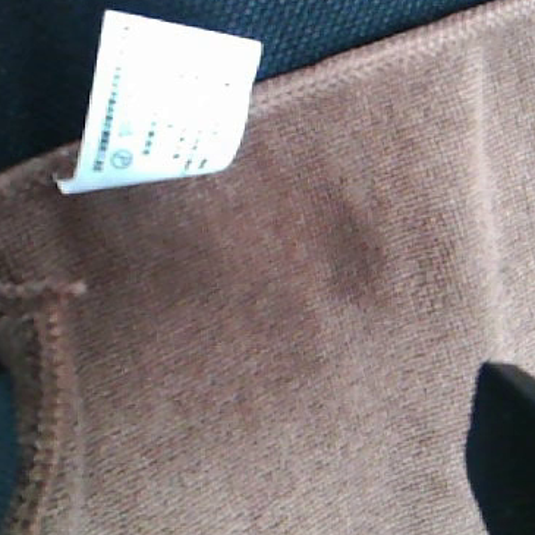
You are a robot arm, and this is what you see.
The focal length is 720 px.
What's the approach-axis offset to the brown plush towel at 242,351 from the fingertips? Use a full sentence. The forward offset of the brown plush towel at 242,351 from the gripper's fingertips along the gripper's axis is 0.8 in.
